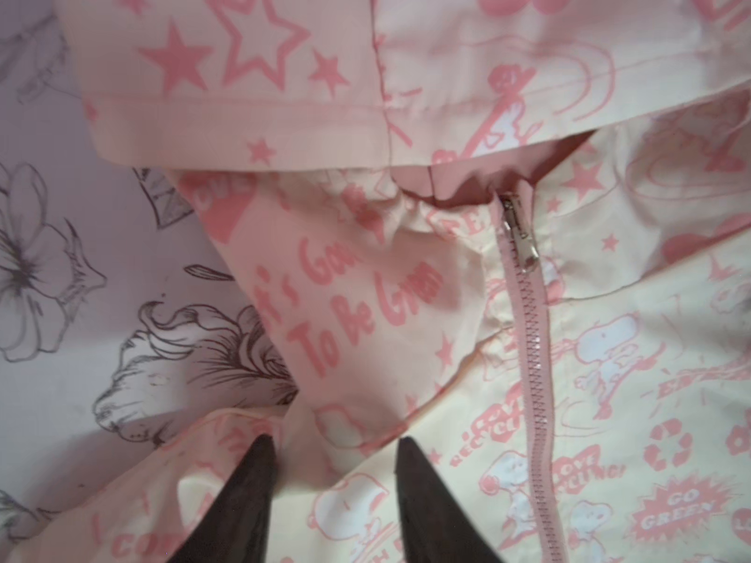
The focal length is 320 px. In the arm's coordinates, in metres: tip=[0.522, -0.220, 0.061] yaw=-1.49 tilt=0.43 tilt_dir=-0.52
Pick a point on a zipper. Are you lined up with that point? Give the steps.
Zipper: at (522, 256)
Spot straight below the gripper: (315, 389)
Error right in the picture ≈ 0.082 m
Error up in the picture ≈ 0.053 m
Picture right, in the arm's axes = (cos(yaw), sin(yaw)) = (cos(-1.49), sin(-1.49)) = (0.081, -0.997)
Picture up, in the arm's axes = (-sin(yaw), cos(yaw)) = (0.997, 0.081)
Move = error right × picture right + error up × picture up = 0.082 × (0.081, -0.997) + 0.053 × (0.997, 0.081) = (0.059, -0.077) m
Target = tip + move = (0.522, -0.220) + (0.059, -0.077) = (0.581, -0.297) m
Distance to move = √(0.059² + (-0.077)²) = 0.097 m
Lined up (within 0.02 m)? 0.097 ≥ 0.02, so no
